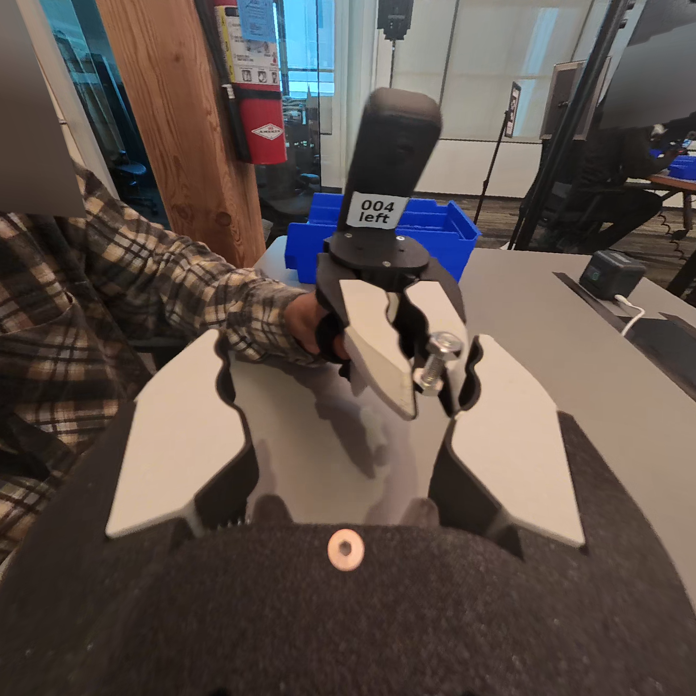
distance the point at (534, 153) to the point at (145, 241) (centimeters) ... 552
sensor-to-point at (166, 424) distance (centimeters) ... 8
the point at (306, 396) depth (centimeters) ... 30
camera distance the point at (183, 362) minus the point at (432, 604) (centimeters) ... 6
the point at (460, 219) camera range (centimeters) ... 52
